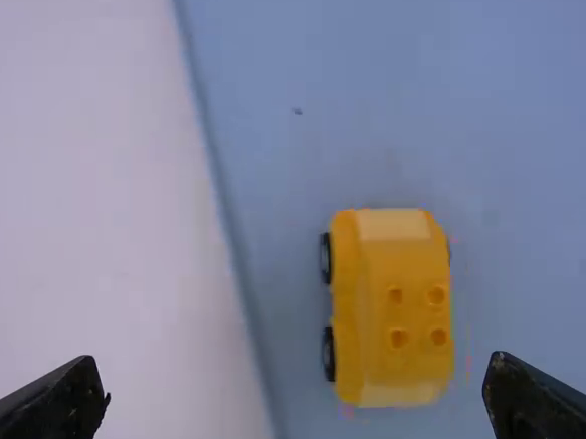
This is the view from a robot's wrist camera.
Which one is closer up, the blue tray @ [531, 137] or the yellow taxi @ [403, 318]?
The yellow taxi
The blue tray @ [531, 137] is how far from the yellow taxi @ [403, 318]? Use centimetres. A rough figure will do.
15 cm
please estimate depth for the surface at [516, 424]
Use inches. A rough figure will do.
3 in
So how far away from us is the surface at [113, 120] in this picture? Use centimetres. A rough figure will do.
23 cm
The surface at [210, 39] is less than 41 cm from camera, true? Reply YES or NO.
YES
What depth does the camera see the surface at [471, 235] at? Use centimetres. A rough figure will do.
23 cm
